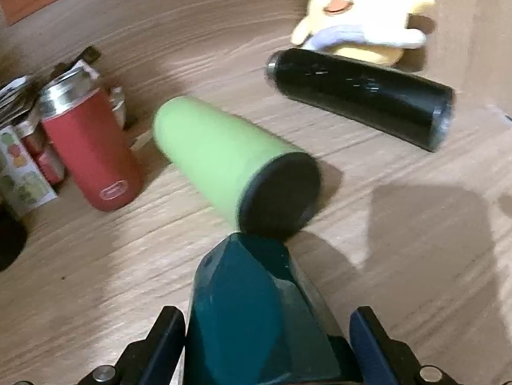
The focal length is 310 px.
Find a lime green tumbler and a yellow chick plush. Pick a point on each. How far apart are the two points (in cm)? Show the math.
Lime green tumbler: pixel (228, 165), depth ≈ 18.6 cm
Yellow chick plush: pixel (360, 15), depth ≈ 30.0 cm
Offset across the image ≈ 26.3 cm
Depth offset = 30.0 − 18.6 = 11.4 cm
Distance = √(offset across the image² + depth offset²) = √(26.3² + 11.4²) = 28.7 cm
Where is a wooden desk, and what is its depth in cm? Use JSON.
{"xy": [420, 261], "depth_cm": 18.6}
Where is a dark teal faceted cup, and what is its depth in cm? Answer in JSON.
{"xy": [264, 337], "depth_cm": 9.5}
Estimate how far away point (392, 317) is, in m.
0.16
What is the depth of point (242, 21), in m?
0.38
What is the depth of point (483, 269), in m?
0.17
